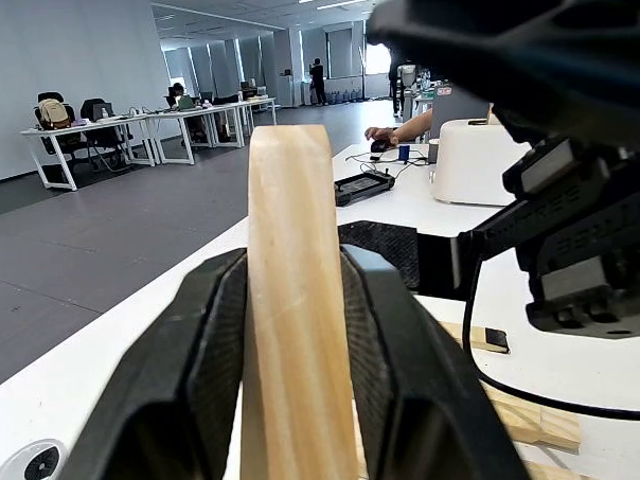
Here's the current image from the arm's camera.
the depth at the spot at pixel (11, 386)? Approximately 364 mm
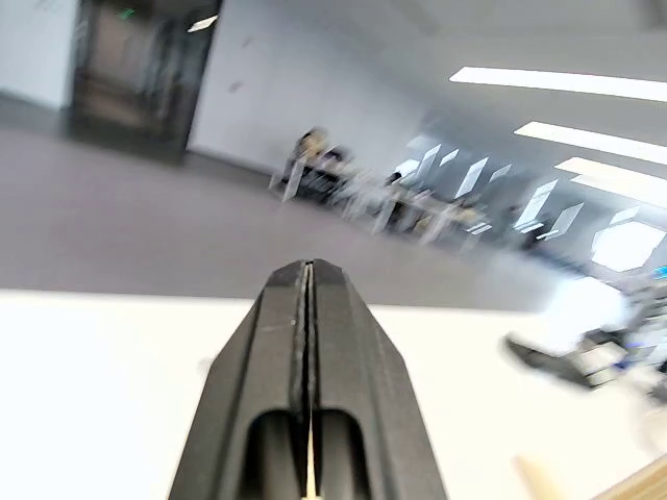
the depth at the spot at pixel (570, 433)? Approximately 508 mm
